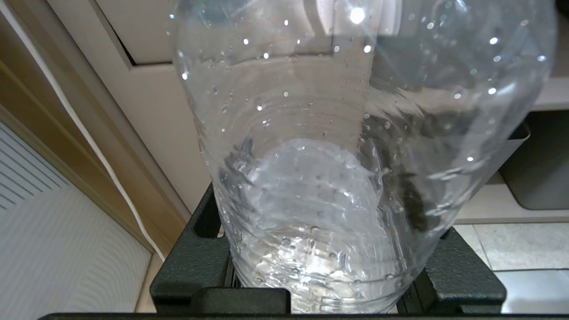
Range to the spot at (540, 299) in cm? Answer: 69.7 cm.
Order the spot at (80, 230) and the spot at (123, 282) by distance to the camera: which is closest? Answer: The spot at (80, 230).
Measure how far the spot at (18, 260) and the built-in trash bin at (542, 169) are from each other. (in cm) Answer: 104.4 cm.
